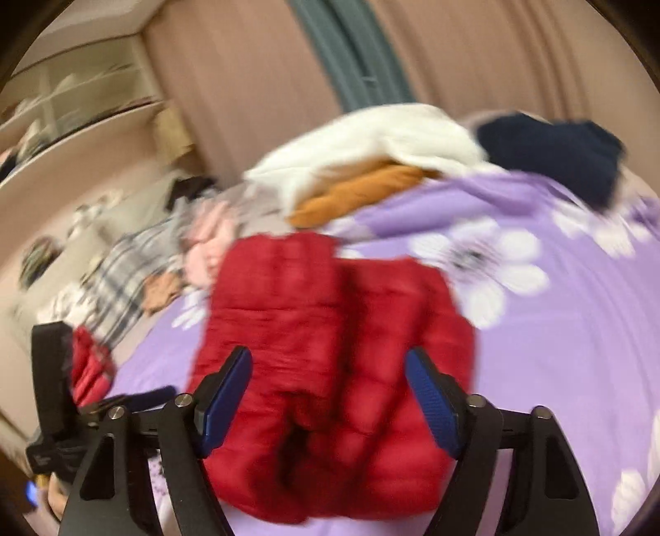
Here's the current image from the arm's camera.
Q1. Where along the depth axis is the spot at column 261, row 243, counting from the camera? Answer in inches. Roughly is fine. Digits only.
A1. 8

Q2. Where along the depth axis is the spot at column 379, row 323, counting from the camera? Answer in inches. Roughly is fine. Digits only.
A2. 7

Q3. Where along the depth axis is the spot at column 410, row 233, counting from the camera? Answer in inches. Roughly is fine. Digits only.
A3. 18

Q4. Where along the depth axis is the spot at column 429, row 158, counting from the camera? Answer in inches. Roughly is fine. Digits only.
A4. 16

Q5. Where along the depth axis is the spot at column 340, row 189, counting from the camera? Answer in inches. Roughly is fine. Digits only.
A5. 20

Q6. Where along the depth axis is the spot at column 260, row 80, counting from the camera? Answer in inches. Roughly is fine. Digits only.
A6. 40

